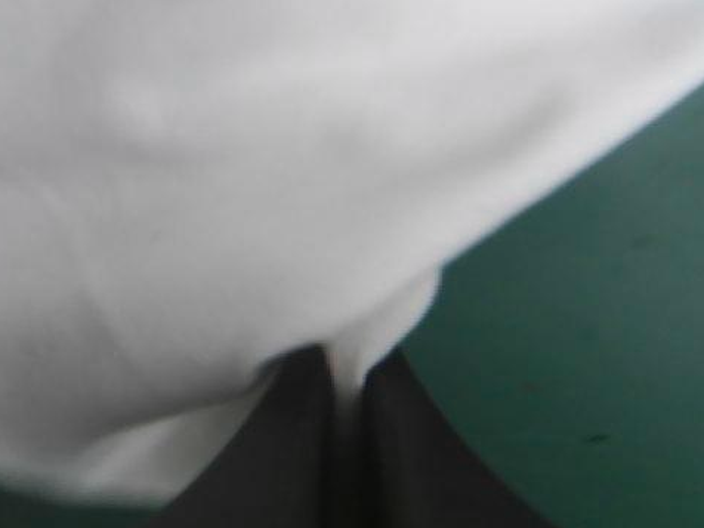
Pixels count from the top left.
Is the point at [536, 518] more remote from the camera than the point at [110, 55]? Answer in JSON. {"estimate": false}
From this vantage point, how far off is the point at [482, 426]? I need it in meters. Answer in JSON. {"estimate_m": 0.154}
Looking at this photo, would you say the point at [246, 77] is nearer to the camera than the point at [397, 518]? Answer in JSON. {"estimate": false}
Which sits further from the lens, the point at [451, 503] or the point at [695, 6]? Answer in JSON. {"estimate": "point at [695, 6]"}
